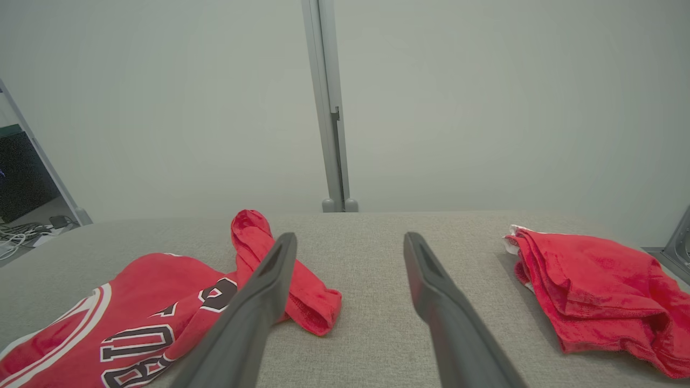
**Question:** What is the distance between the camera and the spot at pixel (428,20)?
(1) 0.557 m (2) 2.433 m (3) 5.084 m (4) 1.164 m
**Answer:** 1

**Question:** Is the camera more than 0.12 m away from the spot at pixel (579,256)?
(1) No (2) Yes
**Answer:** 2

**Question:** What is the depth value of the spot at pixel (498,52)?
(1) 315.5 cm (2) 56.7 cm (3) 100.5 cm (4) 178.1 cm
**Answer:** 2

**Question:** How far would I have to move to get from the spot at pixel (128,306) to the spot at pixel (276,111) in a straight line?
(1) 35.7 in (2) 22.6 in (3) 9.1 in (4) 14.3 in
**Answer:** 2

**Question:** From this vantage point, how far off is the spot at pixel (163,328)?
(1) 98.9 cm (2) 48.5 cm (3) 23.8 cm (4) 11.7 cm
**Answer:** 3

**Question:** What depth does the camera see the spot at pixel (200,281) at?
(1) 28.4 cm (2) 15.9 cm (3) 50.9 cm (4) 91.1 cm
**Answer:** 1

